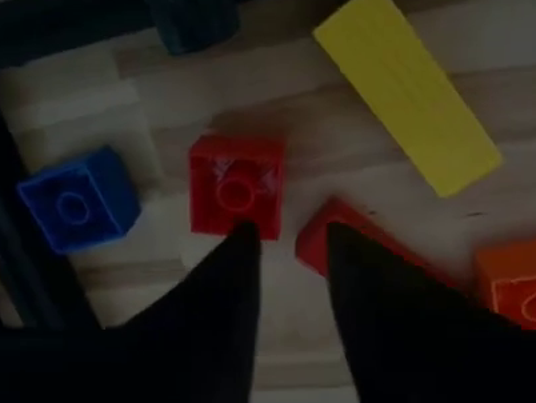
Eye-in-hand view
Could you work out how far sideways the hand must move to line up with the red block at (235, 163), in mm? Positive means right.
-18

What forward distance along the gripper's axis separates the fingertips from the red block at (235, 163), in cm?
4.1

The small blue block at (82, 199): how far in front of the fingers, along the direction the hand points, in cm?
4.8

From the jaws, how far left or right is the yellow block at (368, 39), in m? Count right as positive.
0.023

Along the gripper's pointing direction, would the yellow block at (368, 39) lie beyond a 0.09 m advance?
No

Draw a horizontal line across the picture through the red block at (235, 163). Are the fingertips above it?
No

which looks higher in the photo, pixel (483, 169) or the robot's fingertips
Pixel (483, 169)

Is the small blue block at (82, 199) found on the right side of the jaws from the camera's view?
No

